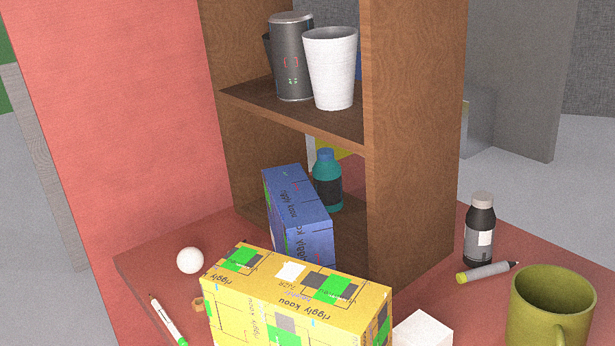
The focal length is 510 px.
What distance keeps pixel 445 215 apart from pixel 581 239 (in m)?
1.804

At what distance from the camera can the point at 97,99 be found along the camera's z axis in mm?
1012

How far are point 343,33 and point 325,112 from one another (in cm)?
11.5

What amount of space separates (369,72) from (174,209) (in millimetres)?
775

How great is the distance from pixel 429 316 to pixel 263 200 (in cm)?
43.8

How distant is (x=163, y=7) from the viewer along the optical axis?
103.0cm

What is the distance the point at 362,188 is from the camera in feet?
3.303

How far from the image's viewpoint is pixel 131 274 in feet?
2.713

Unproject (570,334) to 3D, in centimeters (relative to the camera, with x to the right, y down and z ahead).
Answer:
(29.1, 17.9, 56.4)

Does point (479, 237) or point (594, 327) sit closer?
point (594, 327)

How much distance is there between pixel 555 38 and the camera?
2566 mm

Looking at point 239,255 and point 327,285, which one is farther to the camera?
point 239,255

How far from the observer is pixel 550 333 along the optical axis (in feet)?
1.861

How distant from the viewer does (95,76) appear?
99.5 centimetres

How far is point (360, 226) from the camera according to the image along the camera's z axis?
2.839ft

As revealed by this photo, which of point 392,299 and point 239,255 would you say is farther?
point 392,299

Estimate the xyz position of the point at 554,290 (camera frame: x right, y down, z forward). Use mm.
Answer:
(310, 147, 637)
